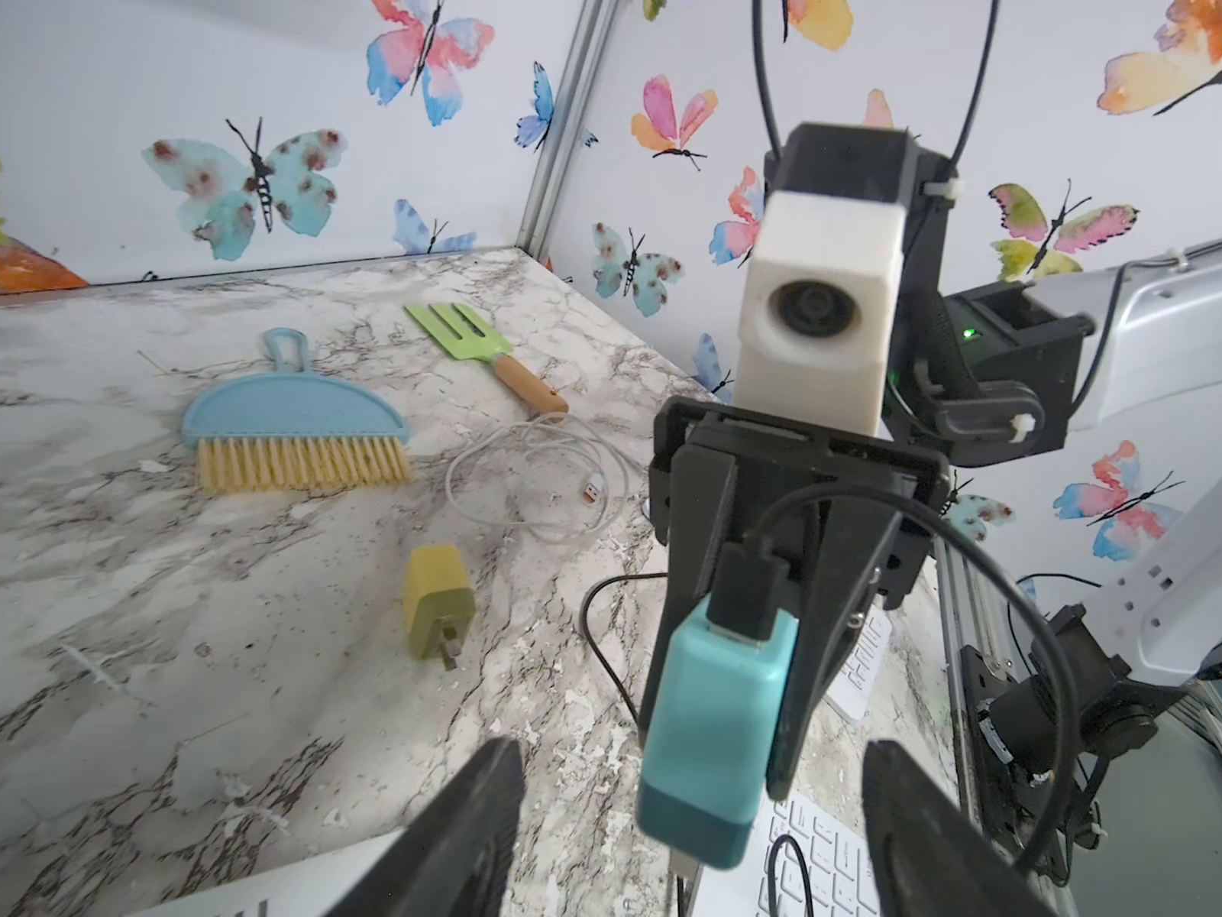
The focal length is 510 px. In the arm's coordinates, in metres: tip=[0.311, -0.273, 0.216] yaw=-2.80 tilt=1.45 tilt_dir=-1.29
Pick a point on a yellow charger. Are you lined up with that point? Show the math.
Yellow charger: at (436, 601)
Where the gripper would land if lowered straight down: (663, 785)
Error right in the picture ≈ -0.071 m
Error up in the picture ≈ 0.140 m
Picture right, in the arm's axes = (cos(yaw), sin(yaw)) = (cos(-2.80), sin(-2.80)) = (-0.942, -0.335)
Picture up, in the arm's axes = (-sin(yaw), cos(yaw)) = (0.335, -0.942)
Move = error right × picture right + error up × picture up = -0.071 × (-0.942, -0.335) + 0.140 × (0.335, -0.942) = (0.114, -0.108) m
Goal = tip + move = (0.311, -0.273) + (0.114, -0.108) = (0.425, -0.381) m
Distance to move = √(0.114² + (-0.108)²) = 0.157 m
Lined up (within 0.02 m)? 0.157 ≥ 0.02, so no
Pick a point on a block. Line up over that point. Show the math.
Block: at (712, 732)
Where the gripper would land if lowered straight down: (663, 785)
Error right in the picture ≈ 0.005 m
Error up in the picture ≈ 0.006 m
Picture right, in the arm's axes = (cos(yaw), sin(yaw)) = (cos(-2.80), sin(-2.80)) = (-0.942, -0.335)
Picture up, in the arm's axes = (-sin(yaw), cos(yaw)) = (0.335, -0.942)
Move = error right × picture right + error up × picture up = 0.005 × (-0.942, -0.335) + 0.006 × (0.335, -0.942) = (-0.003, -0.007) m
Goal = tip + move = (0.311, -0.273) + (-0.003, -0.007) = (0.308, -0.280) m
Distance to move = √((-0.003)² + (-0.007)²) = 0.008 m
Lined up to begin with (within 0.02 m)? 0.008 < 0.02, so yes
